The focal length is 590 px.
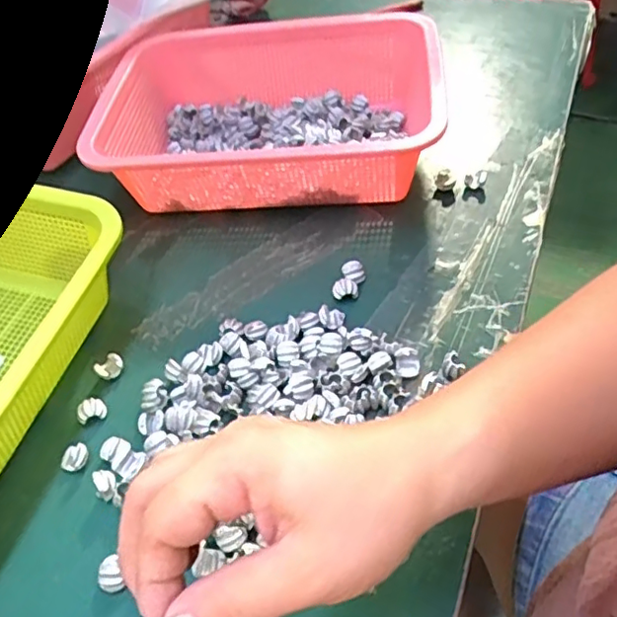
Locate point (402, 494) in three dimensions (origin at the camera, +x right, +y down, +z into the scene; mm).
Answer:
(31, 62, 198)

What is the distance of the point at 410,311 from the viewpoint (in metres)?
0.39

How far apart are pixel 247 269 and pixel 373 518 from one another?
269 mm

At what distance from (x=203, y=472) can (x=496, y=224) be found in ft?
1.03

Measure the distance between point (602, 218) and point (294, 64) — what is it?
1.19 meters

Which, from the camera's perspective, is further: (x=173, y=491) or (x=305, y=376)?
(x=305, y=376)

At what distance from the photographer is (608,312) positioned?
26.7cm

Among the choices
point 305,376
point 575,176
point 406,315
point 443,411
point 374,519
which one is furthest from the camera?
point 575,176

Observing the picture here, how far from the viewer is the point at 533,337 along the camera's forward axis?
0.27 m

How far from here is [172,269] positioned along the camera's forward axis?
0.44m

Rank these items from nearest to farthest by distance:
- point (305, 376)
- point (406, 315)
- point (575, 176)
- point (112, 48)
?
point (305, 376) → point (406, 315) → point (112, 48) → point (575, 176)

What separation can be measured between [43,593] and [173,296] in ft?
0.66

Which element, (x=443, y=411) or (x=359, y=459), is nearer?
(x=359, y=459)

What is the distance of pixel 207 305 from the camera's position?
1.366ft

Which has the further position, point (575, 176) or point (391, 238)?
point (575, 176)

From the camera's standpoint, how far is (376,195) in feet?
1.46

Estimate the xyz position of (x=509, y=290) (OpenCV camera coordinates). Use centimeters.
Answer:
(13.4, -1.2, 39.3)

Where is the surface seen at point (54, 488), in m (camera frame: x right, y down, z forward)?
(-0.146, 0.103, 0.340)

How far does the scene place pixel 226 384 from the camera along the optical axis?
358mm

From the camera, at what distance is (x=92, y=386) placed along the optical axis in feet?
1.24

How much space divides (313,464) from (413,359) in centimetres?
17.5

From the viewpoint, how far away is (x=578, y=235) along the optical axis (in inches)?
58.15

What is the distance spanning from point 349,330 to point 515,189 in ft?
0.61
